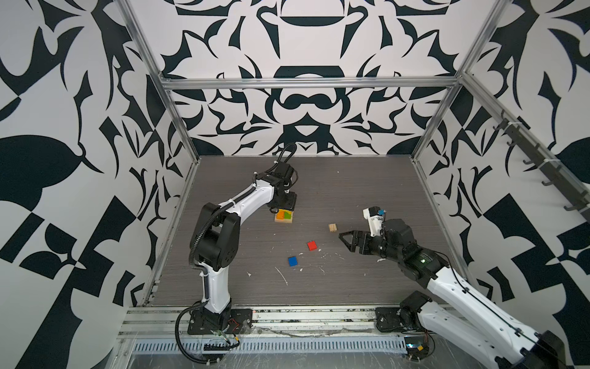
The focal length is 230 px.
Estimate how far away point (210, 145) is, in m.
1.224
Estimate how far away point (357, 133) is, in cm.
117.9
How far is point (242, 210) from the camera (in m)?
0.553
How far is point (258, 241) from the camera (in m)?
0.947
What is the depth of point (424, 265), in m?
0.553
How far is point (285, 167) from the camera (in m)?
0.776
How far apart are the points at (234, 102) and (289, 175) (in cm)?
47.9
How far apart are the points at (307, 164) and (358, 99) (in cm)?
41.4
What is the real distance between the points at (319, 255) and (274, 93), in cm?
69.9
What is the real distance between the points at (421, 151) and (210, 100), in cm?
107.4
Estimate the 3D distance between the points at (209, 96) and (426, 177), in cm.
112.8
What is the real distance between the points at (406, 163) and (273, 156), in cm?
71.5
